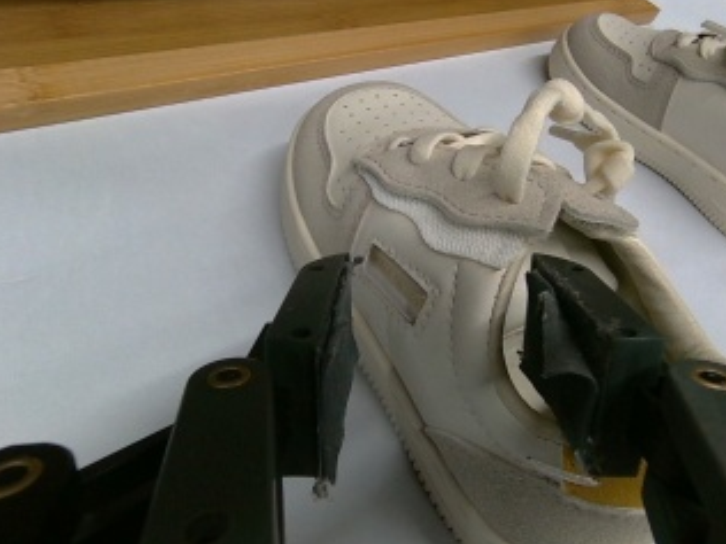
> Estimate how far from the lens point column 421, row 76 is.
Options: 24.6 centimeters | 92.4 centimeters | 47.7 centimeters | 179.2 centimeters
24.6 centimeters
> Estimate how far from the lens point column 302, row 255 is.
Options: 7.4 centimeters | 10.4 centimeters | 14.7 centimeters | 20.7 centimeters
14.7 centimeters
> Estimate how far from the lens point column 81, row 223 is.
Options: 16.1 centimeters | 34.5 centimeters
16.1 centimeters
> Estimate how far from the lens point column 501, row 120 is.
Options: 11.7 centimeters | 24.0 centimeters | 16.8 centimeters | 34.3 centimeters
24.0 centimeters
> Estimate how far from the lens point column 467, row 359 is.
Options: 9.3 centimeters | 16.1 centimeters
9.3 centimeters
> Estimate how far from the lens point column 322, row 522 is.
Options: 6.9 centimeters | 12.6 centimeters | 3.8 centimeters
12.6 centimeters
